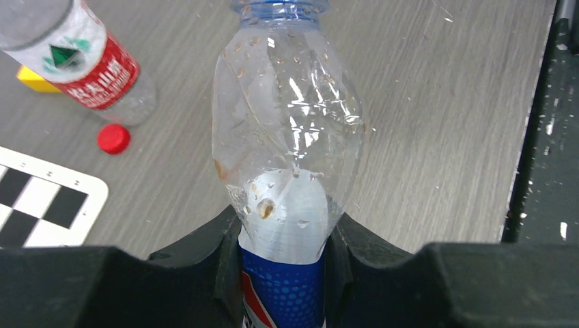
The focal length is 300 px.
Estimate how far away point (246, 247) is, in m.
0.097
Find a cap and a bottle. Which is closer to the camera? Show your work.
Cap: at (113, 138), depth ≈ 30.3 cm
Bottle: at (57, 39), depth ≈ 20.8 cm
Compare the depths: 20.8 < 30.3
Closer to the camera: bottle
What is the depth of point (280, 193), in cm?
8.5
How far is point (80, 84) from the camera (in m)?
0.242
